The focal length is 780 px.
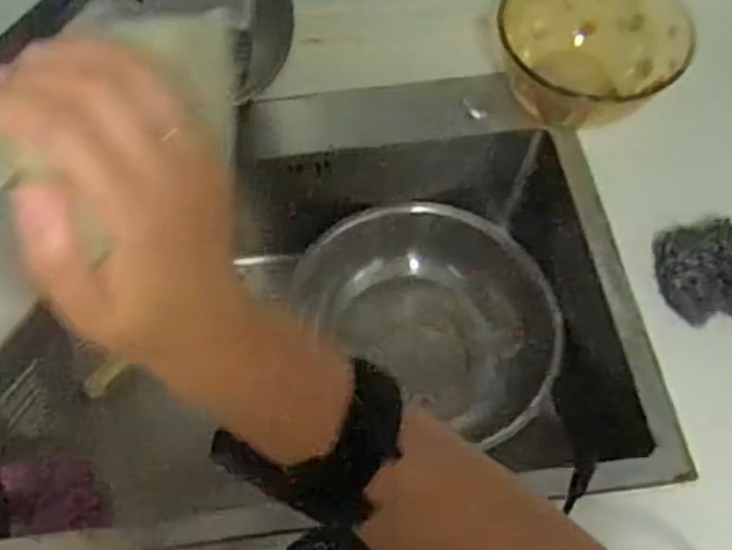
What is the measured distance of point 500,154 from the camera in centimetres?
83.8

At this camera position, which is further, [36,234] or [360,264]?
[360,264]

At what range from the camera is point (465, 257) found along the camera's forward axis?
2.912ft

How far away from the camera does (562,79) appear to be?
31.14 inches

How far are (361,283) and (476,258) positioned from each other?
0.133 meters

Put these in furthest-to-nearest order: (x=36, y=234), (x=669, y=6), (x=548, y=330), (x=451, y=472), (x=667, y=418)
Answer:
(x=548, y=330) > (x=669, y=6) > (x=667, y=418) > (x=451, y=472) > (x=36, y=234)

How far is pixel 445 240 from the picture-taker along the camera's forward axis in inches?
35.06

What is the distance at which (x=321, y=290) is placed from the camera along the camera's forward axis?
898 millimetres

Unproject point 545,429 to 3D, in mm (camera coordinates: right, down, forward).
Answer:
(175, 150, 779)

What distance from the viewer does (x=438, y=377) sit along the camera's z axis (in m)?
0.942

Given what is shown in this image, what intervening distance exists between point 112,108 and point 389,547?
0.900 feet

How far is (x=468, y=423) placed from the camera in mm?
929

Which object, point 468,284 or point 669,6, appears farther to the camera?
point 468,284

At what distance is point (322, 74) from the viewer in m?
0.897

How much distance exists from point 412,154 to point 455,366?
10.13 inches

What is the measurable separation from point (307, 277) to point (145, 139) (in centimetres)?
63.4

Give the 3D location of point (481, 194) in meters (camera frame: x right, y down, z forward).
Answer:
(0.126, -0.088, 0.859)

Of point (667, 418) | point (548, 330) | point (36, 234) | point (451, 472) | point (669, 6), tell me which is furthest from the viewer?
point (548, 330)

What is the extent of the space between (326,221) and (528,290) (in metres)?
0.235

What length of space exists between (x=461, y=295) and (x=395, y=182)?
0.154 meters

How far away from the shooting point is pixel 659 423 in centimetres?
69.3

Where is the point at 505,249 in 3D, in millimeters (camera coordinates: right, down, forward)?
(153, -29, 872)

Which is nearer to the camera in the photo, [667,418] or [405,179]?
[667,418]
